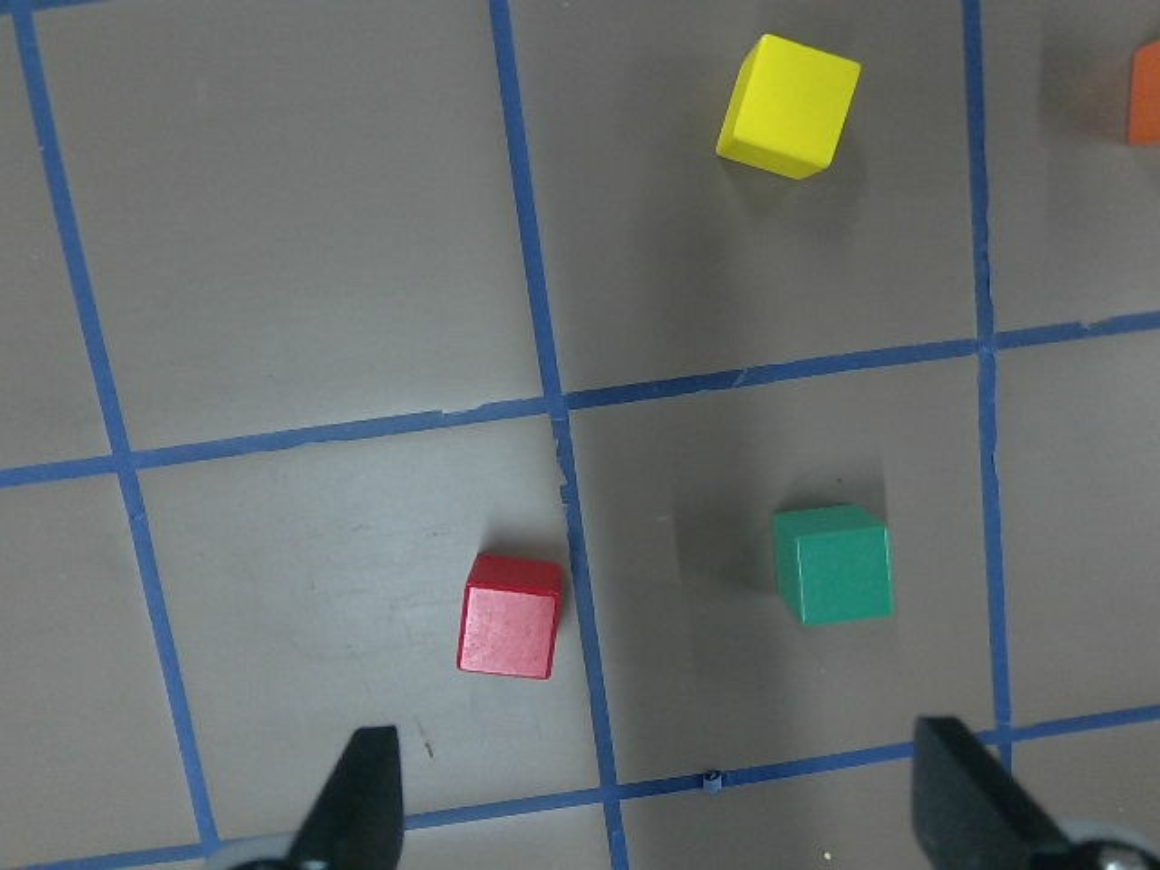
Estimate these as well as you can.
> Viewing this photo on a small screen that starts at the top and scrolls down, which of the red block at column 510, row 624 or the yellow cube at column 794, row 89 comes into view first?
the yellow cube
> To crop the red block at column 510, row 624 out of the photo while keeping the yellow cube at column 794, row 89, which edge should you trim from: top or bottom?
bottom
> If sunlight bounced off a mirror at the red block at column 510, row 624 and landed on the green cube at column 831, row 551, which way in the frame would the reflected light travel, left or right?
right
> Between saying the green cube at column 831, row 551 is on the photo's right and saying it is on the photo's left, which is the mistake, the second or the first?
the second
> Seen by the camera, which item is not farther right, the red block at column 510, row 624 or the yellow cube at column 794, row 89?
the red block
